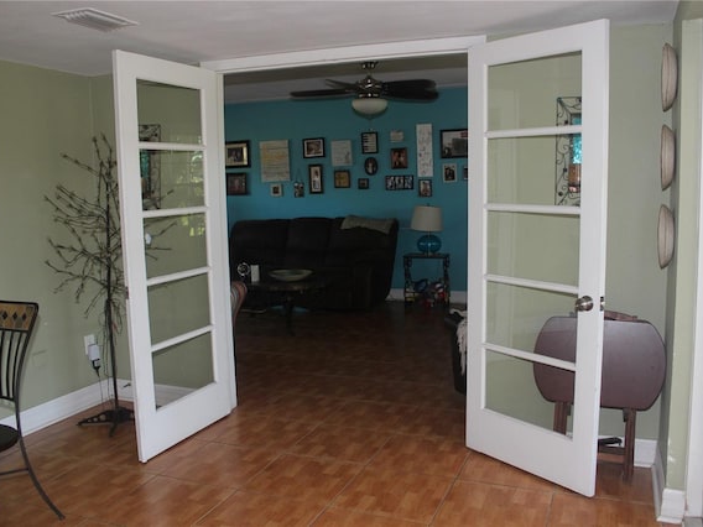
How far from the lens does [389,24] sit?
3.27 meters

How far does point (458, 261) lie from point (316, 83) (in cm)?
261

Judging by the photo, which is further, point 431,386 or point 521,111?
point 431,386

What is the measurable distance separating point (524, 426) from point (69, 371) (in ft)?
9.77

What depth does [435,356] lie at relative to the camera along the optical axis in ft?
18.3

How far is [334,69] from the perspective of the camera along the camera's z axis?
621 centimetres

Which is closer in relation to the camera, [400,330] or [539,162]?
[539,162]

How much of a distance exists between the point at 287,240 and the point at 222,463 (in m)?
4.73

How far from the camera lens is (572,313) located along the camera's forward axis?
3.26m

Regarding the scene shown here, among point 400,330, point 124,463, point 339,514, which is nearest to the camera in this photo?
point 339,514

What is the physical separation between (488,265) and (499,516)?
123cm

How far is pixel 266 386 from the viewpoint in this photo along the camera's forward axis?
491 centimetres

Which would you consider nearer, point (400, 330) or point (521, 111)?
point (521, 111)

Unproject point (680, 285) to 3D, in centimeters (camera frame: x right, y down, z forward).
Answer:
(138, 9, 279)

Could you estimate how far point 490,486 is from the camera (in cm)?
322

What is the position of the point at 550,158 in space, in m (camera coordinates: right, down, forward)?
(0.98, -0.52, 3.28)

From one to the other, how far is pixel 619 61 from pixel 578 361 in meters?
1.50

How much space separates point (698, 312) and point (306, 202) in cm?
624

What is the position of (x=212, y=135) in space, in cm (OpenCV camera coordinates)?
(-84, -77, 406)

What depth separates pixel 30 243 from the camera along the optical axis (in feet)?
13.8

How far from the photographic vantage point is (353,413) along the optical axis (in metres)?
4.30

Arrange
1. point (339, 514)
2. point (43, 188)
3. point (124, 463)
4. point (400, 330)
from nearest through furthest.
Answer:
1. point (339, 514)
2. point (124, 463)
3. point (43, 188)
4. point (400, 330)

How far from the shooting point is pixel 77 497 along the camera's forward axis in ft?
10.7
